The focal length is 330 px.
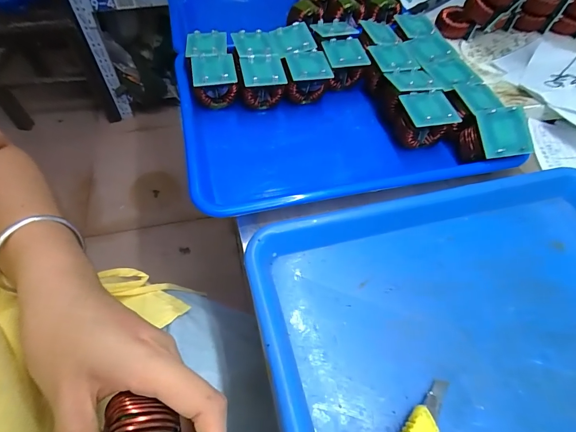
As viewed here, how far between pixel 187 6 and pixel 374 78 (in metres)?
0.402

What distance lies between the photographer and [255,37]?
15.14 inches

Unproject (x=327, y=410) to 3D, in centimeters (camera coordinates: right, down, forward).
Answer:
(2.5, 12.9, 22.0)

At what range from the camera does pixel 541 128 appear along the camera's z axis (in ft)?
1.298

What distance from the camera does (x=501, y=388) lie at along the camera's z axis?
23.9 cm

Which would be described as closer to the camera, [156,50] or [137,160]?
[156,50]

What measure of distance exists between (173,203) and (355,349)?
1.079 metres

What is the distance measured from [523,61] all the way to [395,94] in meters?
0.201

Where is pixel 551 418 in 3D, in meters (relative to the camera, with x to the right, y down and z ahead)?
(0.175, 0.136, 0.233)

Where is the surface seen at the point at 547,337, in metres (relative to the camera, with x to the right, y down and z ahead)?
(0.194, 0.092, 0.262)

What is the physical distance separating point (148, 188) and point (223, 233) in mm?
374

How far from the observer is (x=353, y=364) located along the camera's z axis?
0.782 ft

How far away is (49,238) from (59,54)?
155.0cm

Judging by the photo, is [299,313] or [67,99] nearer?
[299,313]

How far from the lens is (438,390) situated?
232 millimetres

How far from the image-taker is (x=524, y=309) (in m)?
0.276

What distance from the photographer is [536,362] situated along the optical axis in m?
0.251

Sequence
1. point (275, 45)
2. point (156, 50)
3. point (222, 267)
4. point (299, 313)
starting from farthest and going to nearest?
point (156, 50) → point (222, 267) → point (275, 45) → point (299, 313)

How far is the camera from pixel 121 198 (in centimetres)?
122.2

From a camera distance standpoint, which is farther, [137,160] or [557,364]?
[137,160]

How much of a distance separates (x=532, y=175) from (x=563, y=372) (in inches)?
6.67

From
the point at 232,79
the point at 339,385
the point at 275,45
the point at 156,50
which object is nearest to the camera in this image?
the point at 339,385

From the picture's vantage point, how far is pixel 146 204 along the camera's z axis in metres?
1.211
